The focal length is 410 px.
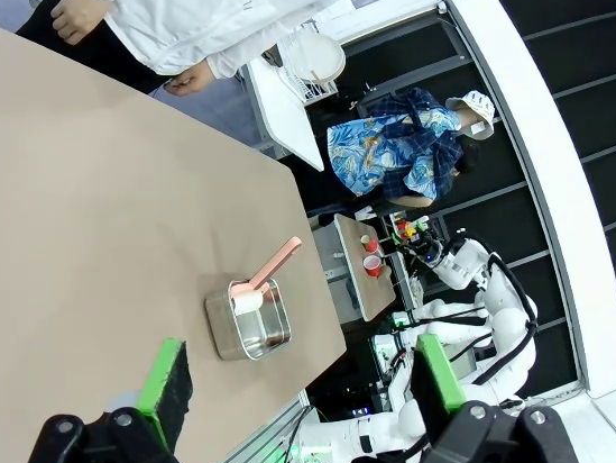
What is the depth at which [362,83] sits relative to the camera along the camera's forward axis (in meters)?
4.67

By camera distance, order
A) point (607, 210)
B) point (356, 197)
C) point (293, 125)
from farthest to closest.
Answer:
point (607, 210) > point (356, 197) > point (293, 125)

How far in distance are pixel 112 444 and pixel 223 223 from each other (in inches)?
26.64

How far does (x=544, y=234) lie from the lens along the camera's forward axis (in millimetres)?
3840

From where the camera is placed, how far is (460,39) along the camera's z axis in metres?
4.21

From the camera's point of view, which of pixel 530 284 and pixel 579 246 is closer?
pixel 579 246

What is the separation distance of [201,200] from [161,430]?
0.62 m

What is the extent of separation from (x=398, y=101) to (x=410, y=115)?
0.11 meters

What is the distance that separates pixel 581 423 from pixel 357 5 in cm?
518.0

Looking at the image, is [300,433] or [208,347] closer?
[208,347]

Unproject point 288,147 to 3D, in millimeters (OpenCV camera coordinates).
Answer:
(-66, -292, 1402)

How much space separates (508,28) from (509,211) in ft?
6.76

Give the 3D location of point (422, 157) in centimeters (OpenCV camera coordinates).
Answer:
(55.0, -35.2, 188.6)

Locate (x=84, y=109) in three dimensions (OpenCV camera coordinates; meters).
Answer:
(-0.304, -0.167, 0.483)

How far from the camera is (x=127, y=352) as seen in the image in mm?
431

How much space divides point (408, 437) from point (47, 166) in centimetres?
94.4

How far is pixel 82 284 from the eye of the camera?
403mm

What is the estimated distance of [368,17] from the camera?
4338mm

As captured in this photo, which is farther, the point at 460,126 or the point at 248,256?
the point at 460,126

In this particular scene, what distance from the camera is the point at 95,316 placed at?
0.41 meters

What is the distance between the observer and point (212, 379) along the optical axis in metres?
0.56

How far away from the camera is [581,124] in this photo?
11.705 ft

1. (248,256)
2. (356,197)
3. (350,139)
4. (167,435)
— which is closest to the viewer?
(167,435)
